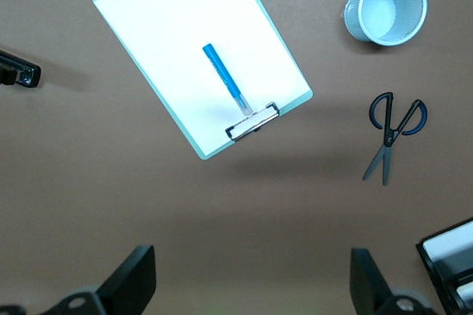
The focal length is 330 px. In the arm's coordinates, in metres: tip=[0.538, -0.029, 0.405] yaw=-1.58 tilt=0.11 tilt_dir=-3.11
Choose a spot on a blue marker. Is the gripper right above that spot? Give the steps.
Blue marker: at (230, 84)
Going straight down, the gripper lands at: (267, 118)
Offset right in the picture ≈ -0.058 m
Offset up in the picture ≈ 0.056 m
Picture right, in the arm's axes = (cos(yaw), sin(yaw)) = (cos(-1.58), sin(-1.58)) = (-0.009, -1.000)
Picture up, in the arm's axes = (-sin(yaw), cos(yaw)) = (1.000, -0.009)
Move = offset right × picture right + offset up × picture up = -0.058 × (-0.009, -1.000) + 0.056 × (1.000, -0.009) = (0.057, 0.057) m
New position = tip + move = (0.538, -0.029) + (0.057, 0.057) = (0.595, 0.028) m
Distance to move = √(0.057² + 0.057²) = 0.081 m
Lined up (within 0.02 m)? 0.081 ≥ 0.02, so no
